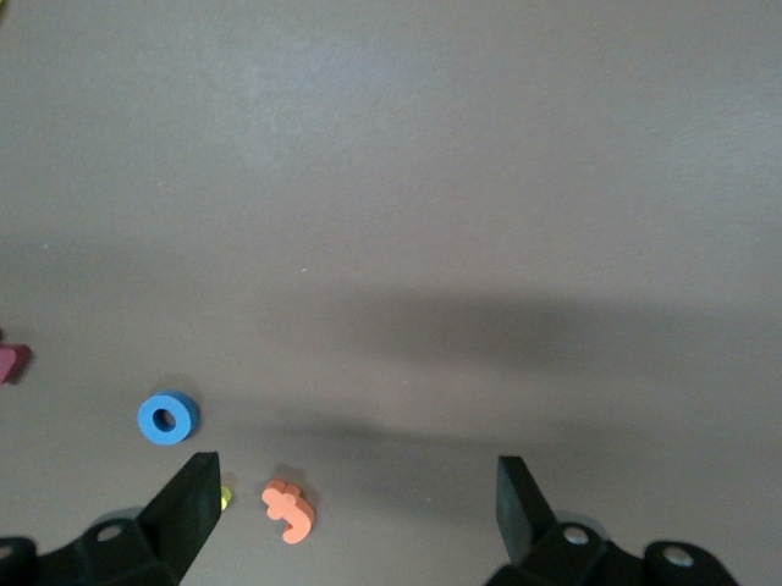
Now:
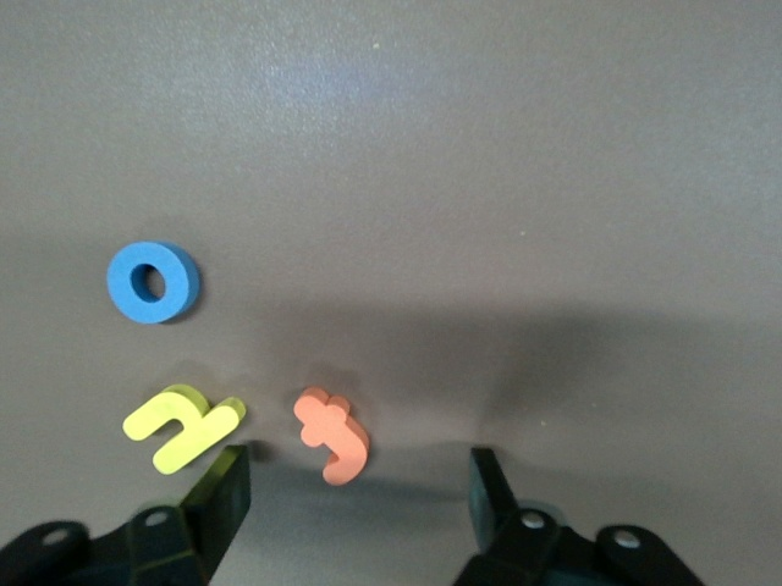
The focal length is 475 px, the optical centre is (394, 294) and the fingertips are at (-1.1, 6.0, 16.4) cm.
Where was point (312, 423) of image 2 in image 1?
[274, 504]
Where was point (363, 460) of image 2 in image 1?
[309, 527]
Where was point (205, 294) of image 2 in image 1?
[202, 422]
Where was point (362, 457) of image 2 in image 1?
[308, 525]
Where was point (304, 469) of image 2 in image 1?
[271, 533]
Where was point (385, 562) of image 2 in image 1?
out of view
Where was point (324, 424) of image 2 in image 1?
[282, 505]
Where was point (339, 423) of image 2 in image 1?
[291, 504]
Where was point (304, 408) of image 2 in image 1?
[269, 495]
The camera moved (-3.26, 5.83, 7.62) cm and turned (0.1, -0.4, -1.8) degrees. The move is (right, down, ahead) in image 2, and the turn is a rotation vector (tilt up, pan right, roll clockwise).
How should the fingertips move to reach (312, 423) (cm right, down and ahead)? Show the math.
In image 1: (274, 504)
Lens distortion: small
Corrected for the turn = (274, 504) rotated by (-0.1, 0.4, 1.8) degrees = (271, 501)
Shift in y = 501 − 423 = 78 px
Pixels from centre = 501 − 294 = 207 px
Depth = (focal length × move down − pixels from centre × move ahead) ÷ shift = (475 × 5.83 − 207 × 7.62) ÷ 78 = (2769.25 − 1577.34) ÷ 78 = 1191.91 ÷ 78 = 15.3 cm
Right of the camera = (x − centre x) × depth ÷ focal length = (312 − 394) × 15.3 ÷ 475 = -2.6 cm
Down from the camera = (y − centre y) × depth ÷ focal length = (423 − 294) × 15.3 ÷ 475 = 4.2 cm
From the fingertips = (right, down, depth) − fingertips = (-2.6, 4.2, 15.3) − (-1.1, 6.0, 16.4) = (-1.5, -1.8, -1.1) cm
Is that point where the fingertips would close? no
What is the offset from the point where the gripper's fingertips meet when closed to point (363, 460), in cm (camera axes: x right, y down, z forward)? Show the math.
In image 1: (309, 527)
Lens distortion: small
Corrected for the turn = (309, 527) rotated by (-0.1, 0.4, 1.8) degrees = (305, 525)
Shift in y = 525 − 460 = 65 px
Pixels from centre = 525 − 294 = 231 px
Depth = (focal length × move down − pixels from centre × move ahead) ÷ shift = (475 × 5.83 − 231 × 7.62) ÷ 65 = (2769.25 − 1760.22) ÷ 65 = 1009.03 ÷ 65 = 15.5 cm
Right of the camera = (x − centre x) × depth ÷ focal length = (363 − 394) × 15.5 ÷ 475 = -1.0 cm
Down from the camera = (y − centre y) × depth ÷ focal length = (460 − 294) × 15.5 ÷ 475 = 5.4 cm
From the fingertips = (right, down, depth) − fingertips = (-1.0, 5.4, 15.5) − (-1.1, 6.0, 16.4) = (0.1, -0.6, -0.9) cm
Is that point where the fingertips would close? yes
